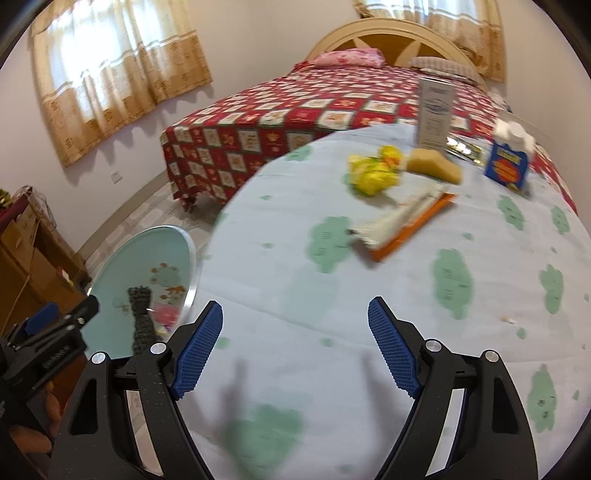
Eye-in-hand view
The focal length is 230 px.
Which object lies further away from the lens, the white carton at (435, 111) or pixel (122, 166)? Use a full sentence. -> In terms of distance to the camera, between the white carton at (435, 111) and pixel (122, 166) the larger belongs to pixel (122, 166).
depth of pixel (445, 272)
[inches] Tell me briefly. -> Pixel (445, 272) lies at roughly 6.7 in from the camera.
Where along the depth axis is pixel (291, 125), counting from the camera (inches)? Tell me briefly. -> The depth of pixel (291, 125) is 21.8 in.
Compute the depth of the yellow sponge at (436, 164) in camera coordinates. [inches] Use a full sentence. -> From where the picture was taken, the yellow sponge at (436, 164) is about 9.7 in away.
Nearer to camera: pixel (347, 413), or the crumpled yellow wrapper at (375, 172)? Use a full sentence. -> Comparing pixel (347, 413) and the crumpled yellow wrapper at (375, 172), the smaller distance from the camera belongs to pixel (347, 413).
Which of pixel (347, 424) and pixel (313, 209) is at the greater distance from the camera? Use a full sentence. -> Between pixel (313, 209) and pixel (347, 424), the one that lies farther from the camera is pixel (313, 209).
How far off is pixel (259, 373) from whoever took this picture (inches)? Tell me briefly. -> The range from the camera to pixel (259, 373) is 5.3 in.
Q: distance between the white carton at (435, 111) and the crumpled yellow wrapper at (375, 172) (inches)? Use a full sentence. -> The segment joining the white carton at (435, 111) and the crumpled yellow wrapper at (375, 172) has a length of 6.3 in.
